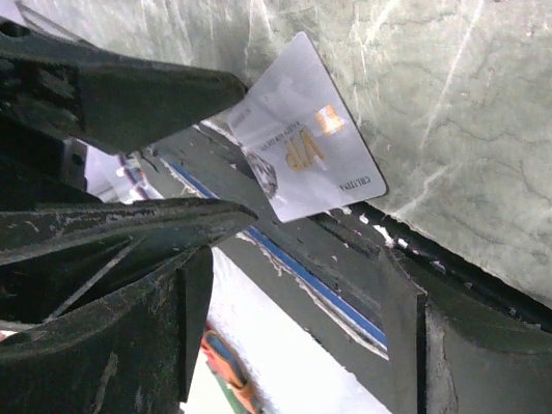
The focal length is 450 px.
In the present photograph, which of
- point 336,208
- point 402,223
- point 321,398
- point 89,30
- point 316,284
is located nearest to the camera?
point 402,223

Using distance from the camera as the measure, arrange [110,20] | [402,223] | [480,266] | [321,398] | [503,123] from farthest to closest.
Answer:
[321,398] > [110,20] > [402,223] > [480,266] > [503,123]

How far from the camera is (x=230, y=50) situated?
0.175m

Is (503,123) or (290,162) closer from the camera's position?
(503,123)

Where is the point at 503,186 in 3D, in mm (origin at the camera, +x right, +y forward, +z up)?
(51, 96, 5)

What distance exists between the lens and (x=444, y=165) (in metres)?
0.108

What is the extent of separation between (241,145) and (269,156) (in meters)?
0.025

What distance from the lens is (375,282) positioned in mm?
167

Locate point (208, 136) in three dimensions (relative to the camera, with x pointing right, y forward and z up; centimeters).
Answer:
(-3.6, 24.8, 3.8)

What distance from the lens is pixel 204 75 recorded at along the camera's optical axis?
170mm

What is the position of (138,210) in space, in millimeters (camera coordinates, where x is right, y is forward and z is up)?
(-42, 142, -1)

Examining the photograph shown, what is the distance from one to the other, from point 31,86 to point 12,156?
0.033m

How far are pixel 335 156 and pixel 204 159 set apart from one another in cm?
13.5

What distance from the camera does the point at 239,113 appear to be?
0.196 meters

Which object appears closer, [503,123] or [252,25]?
[503,123]

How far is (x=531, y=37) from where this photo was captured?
7.5 centimetres

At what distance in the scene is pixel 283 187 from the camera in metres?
0.192

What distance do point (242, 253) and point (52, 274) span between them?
13.6cm

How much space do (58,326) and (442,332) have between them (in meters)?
0.069

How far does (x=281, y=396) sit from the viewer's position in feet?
1.439

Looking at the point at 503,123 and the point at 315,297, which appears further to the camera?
the point at 315,297

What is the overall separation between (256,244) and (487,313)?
174 mm

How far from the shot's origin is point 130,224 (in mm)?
141
